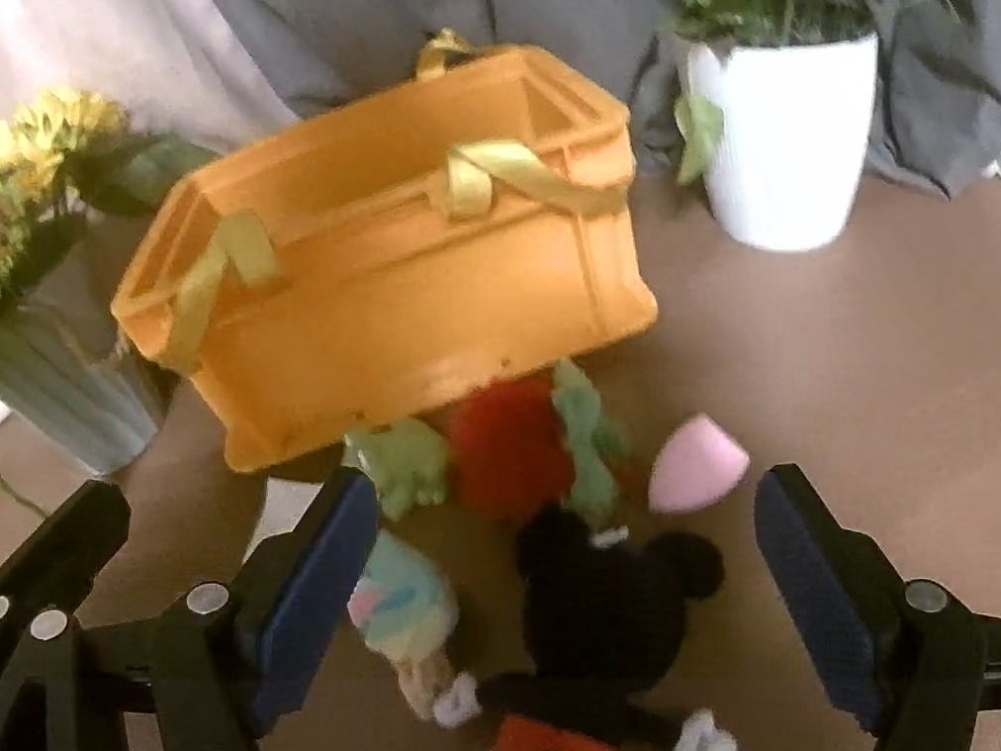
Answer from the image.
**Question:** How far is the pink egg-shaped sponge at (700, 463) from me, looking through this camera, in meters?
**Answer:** 0.262 m.

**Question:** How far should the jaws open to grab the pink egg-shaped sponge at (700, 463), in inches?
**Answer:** 1.9 in.

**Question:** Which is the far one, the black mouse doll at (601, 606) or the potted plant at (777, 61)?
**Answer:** The potted plant.

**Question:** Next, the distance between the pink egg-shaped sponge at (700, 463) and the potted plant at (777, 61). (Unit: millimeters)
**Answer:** 219 mm.

